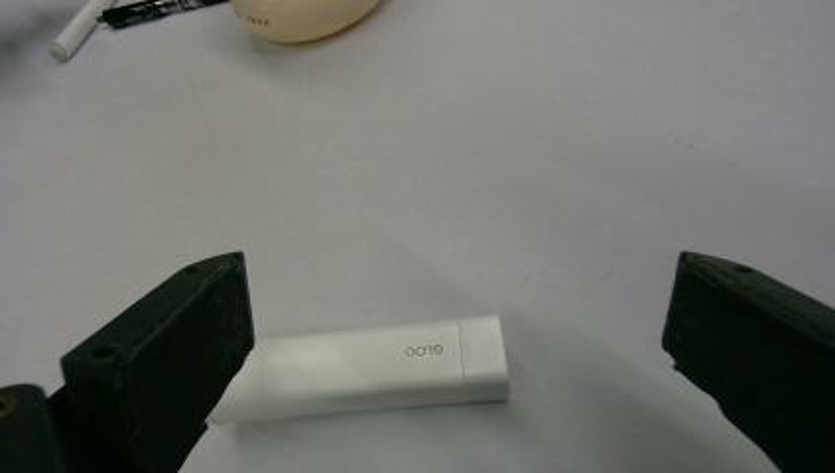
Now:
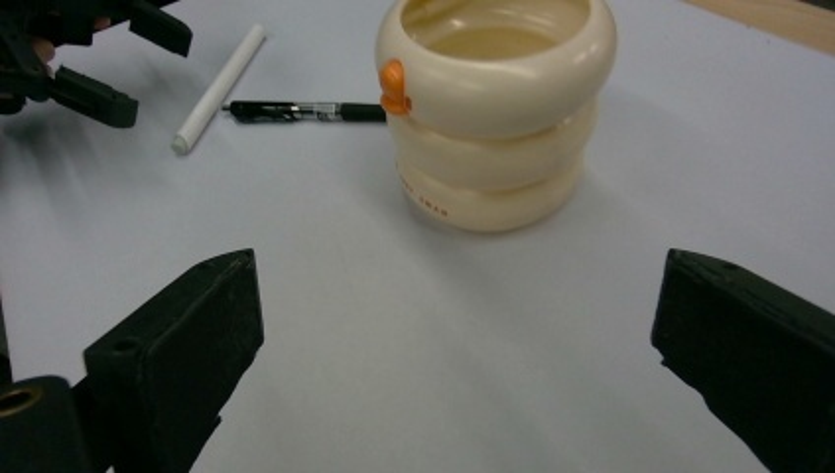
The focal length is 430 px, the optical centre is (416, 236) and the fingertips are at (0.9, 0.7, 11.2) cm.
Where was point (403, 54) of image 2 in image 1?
out of view
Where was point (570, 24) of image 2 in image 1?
out of view
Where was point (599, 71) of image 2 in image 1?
out of view
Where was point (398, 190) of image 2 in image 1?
[247, 37]
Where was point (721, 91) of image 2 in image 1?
out of view
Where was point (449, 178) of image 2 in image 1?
out of view
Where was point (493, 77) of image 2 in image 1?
out of view
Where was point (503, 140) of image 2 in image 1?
out of view
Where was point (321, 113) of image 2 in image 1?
[183, 2]
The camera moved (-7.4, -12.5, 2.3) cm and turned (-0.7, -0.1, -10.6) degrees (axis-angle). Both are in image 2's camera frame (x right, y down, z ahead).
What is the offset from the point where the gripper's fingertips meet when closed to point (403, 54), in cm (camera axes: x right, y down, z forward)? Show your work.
Match in image 1: out of view, so can't triangulate
Estimated depth ≈ 17.1 cm
Right of the camera = (x - centre x) × depth / focal length = (403 - 416) × 17.1 / 430 = -0.5 cm
Down from the camera = (y - centre y) × depth / focal length = (54 - 236) × 17.1 / 430 = -7.2 cm
Offset = (right, down, depth) - fingertips = (-0.5, -7.2, 17.1) - (0.9, 0.7, 11.2) = (-1.4, -7.9, 5.9) cm
Between the fingers? no
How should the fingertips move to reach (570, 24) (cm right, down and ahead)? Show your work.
Match in image 1: out of view, so can't triangulate
Estimated depth ≈ 19.5 cm
Right of the camera = (x - centre x) × depth / focal length = (570 - 416) × 19.5 / 430 = 7.0 cm
Down from the camera = (y - centre y) × depth / focal length = (24 - 236) × 19.5 / 430 = -9.6 cm
Offset = (right, down, depth) - fingertips = (7.0, -9.6, 19.5) - (0.9, 0.7, 11.2) = (6.1, -10.3, 8.3) cm
Between the fingers? no
